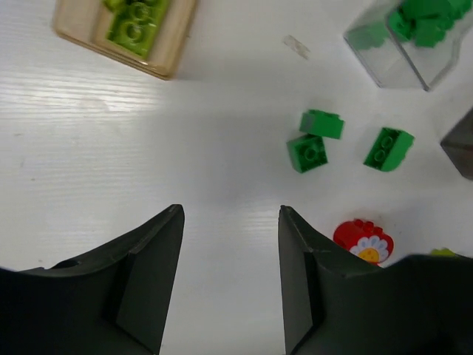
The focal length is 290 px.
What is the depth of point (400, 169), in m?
0.350
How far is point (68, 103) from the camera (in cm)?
25.3
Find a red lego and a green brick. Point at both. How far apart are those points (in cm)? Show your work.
Red lego: at (360, 237), depth ≈ 32.6 cm
Green brick: at (307, 154), depth ≈ 30.1 cm
Difference across the image ≈ 11.2 cm
Depth difference = 32.6 - 30.1 = 2.5 cm
Total distance = √(difference across the image² + depth difference²) = √(11.2² + 2.5²) = 11.5 cm
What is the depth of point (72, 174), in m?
0.270
